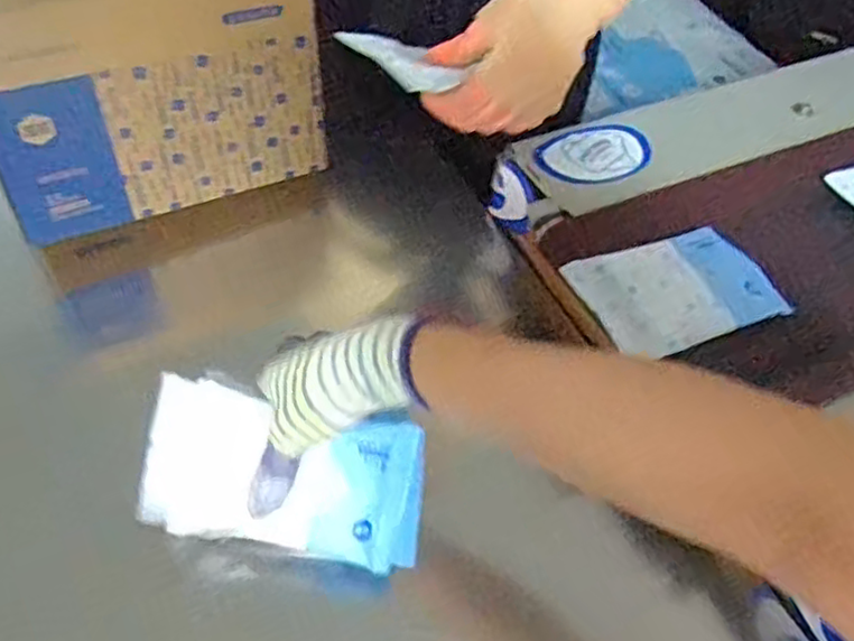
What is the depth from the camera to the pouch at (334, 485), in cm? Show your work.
Edge pixels: (145, 449), (422, 499)
Physical size parallel to the image plane ~ 16.9 cm
Size in the image = sqrt((422 - 145)**2 + (499 - 449)**2) = 281 px
Focal length ~ 760 px
Distance from the camera = focal length * physical size / size in the image = 760 * 16.9 / 281 = 45.7 cm
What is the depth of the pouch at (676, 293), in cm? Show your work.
Edge pixels: (560, 268), (791, 311)
Physical size parallel to the image plane ~ 15.6 cm
Size in the image = sqrt((791 - 560)**2 + (311 - 268)**2) = 235 px
Distance from the camera = focal length * physical size / size in the image = 760 * 15.6 / 235 = 50.5 cm
